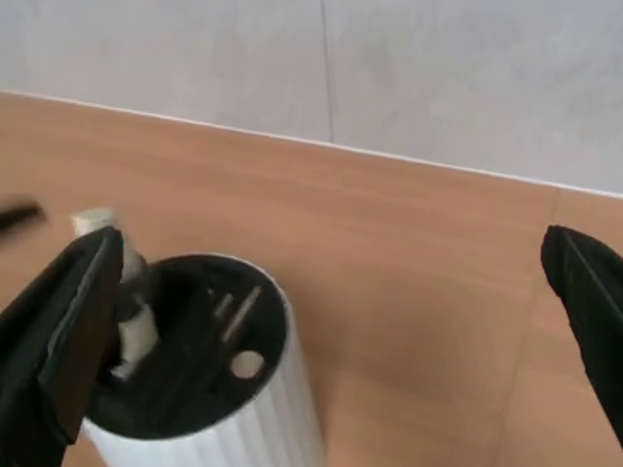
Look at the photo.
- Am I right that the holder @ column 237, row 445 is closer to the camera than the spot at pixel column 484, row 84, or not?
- yes
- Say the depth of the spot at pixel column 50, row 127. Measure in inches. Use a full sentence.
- The spot at pixel column 50, row 127 appears at a camera distance of 37.0 inches.
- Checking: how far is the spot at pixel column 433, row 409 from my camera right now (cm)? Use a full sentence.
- From the lens, the spot at pixel column 433, row 409 is about 48.4 centimeters away.
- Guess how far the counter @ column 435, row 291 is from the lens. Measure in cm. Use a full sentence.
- The counter @ column 435, row 291 appears at a camera distance of 58.7 centimeters.
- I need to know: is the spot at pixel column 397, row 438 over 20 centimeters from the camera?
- yes
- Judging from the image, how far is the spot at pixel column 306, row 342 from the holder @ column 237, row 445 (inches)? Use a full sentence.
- The straight-line distance between the spot at pixel column 306, row 342 and the holder @ column 237, row 445 is 8.6 inches.
